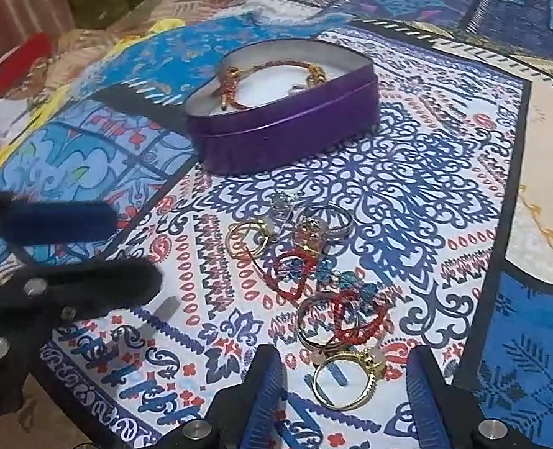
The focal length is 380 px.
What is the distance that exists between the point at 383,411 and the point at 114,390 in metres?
0.091

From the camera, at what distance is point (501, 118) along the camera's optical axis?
0.211m

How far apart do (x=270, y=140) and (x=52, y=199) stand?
0.478ft

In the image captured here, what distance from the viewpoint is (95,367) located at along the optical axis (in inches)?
4.90

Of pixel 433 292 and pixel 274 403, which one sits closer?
pixel 274 403

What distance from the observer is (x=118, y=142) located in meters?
0.225

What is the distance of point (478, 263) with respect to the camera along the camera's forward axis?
0.138 meters

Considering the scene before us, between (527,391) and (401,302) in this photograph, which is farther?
(401,302)

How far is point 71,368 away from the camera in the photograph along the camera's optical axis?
122 millimetres

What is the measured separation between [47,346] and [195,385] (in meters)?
0.066

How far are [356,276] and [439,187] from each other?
0.068 metres

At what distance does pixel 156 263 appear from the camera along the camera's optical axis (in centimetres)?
16.0

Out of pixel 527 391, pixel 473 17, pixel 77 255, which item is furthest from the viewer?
pixel 473 17

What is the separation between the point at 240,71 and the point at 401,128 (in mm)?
103

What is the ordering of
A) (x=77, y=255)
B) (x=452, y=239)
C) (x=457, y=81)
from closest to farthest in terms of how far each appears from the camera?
(x=452, y=239)
(x=77, y=255)
(x=457, y=81)

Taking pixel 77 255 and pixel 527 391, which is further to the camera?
pixel 77 255

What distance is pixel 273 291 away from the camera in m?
0.141

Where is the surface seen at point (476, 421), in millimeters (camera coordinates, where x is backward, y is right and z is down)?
(-69, 44, 44)

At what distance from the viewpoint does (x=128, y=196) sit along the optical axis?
0.207 metres

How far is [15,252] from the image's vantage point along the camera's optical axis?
190 mm

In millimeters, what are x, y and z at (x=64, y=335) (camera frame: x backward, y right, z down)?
(-136, -89, 42)

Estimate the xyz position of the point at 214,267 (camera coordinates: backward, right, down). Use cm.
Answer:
(-15.4, -2.6, 1.7)

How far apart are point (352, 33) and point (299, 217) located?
0.668 feet
